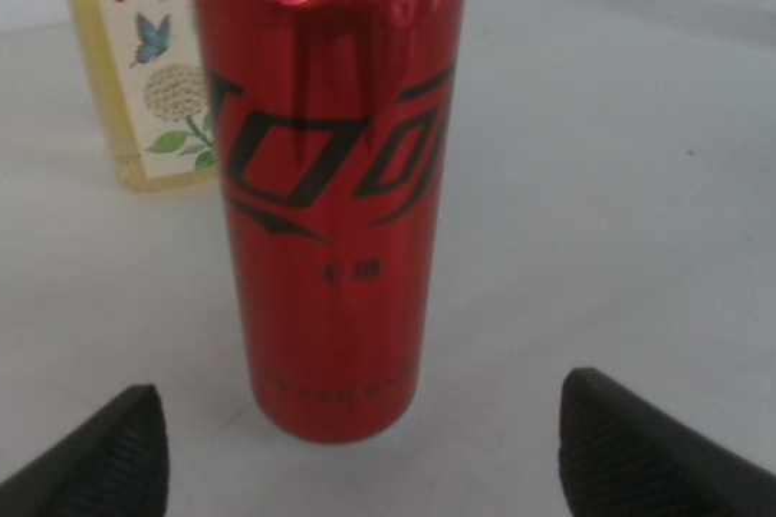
Q1. If a sideways scanning beam hits the can at (326,216) after the yellow bottle at (154,94), is it travelling toward the left or right?
A1. Right

Q2. From the camera's angle, does the yellow bottle at (154,94) head right if it's pushed at the can at (326,216)?
A2. Yes

Q3. If the two were slid sideways, each keeping its distance from the camera, until they overlapped in the picture, which of the can at (326,216) or the yellow bottle at (154,94) would be on top?
A3. The can

Q4. Towing the can at (326,216) and the yellow bottle at (154,94) away from the lens together, is the can at (326,216) the trailing one?
A4. Yes

